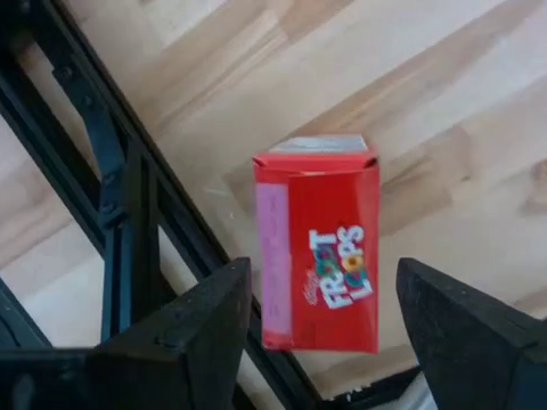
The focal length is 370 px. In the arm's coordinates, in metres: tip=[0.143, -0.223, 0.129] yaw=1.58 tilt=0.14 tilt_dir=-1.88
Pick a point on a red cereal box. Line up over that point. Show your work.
Red cereal box: at (317, 172)
Where the gripper would land: (327, 253)
Offset right in the picture ≈ -0.005 m
Offset up in the picture ≈ 0.027 m
Picture right, in the arm's axes = (cos(yaw), sin(yaw)) = (cos(1.58), sin(1.58)) = (-0.009, 1.000)
Picture up, in the arm's axes = (-sin(yaw), cos(yaw)) = (-1.000, -0.009)
Move = offset right · picture right + offset up · picture up = -0.005 · (-0.009, 1.000) + 0.027 · (-1.000, -0.009) = (-0.027, -0.005) m
New position = tip + move = (0.143, -0.223) + (-0.027, -0.005) = (0.116, -0.228) m
Distance to move = √((-0.027)² + (-0.005)²) = 0.027 m
Already lined up (within 0.02 m)? 0.027 ≥ 0.02, so no
